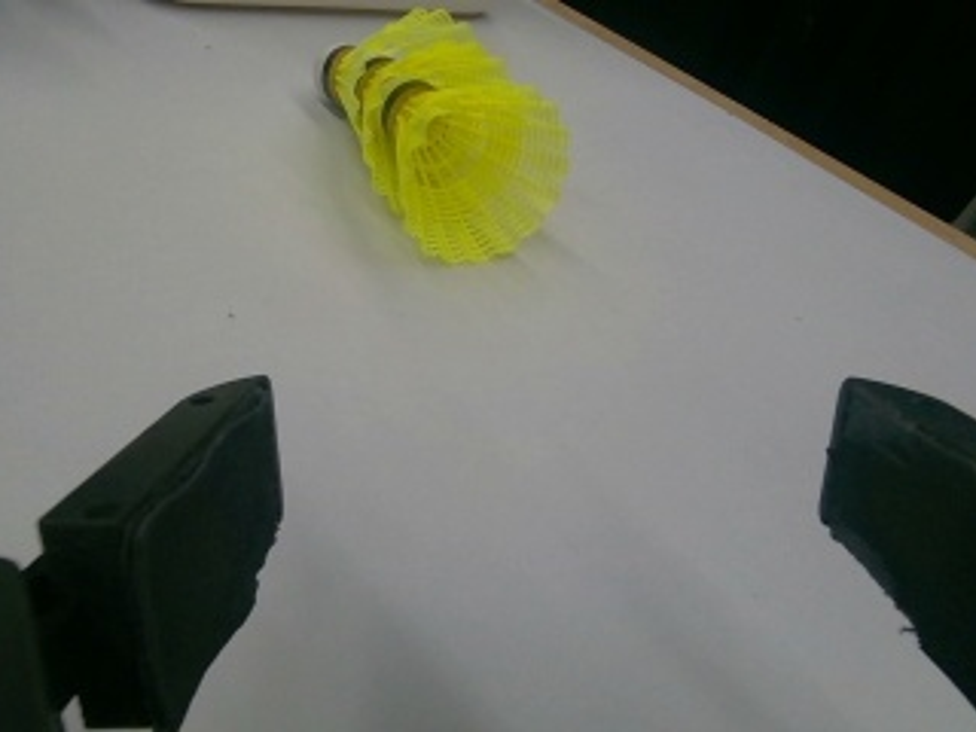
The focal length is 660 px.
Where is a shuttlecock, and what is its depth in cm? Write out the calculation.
Pixel: (452, 129)
Edge pixels: (373, 187), (516, 83)
Size in pixels = sqrt((516 - 373)^2 + (187 - 83)^2) = 177 px
Real size: about 6.1 cm
Depth = focal length * real size / size in pixels = 660 * 6.1 / 177 = 22.7 cm
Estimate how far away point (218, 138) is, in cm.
25.7
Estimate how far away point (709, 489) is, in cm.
19.0
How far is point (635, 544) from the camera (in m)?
0.170
